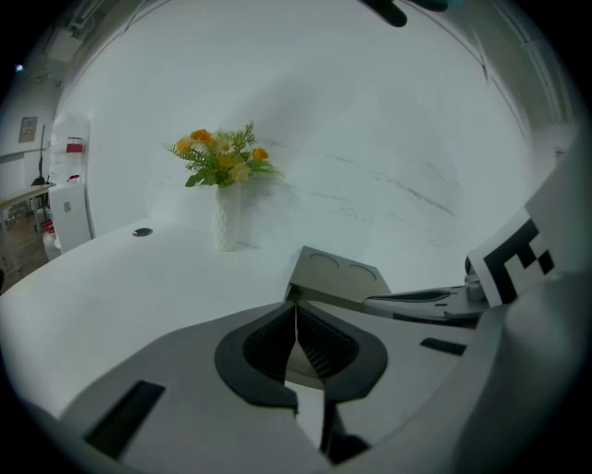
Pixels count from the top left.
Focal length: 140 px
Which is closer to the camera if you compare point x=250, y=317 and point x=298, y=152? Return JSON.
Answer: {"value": "point x=250, y=317"}
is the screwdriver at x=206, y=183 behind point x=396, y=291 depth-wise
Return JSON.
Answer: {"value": null}
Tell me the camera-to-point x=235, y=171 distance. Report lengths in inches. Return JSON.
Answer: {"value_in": 9.7}
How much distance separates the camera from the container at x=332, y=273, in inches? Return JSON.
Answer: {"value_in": 11.8}
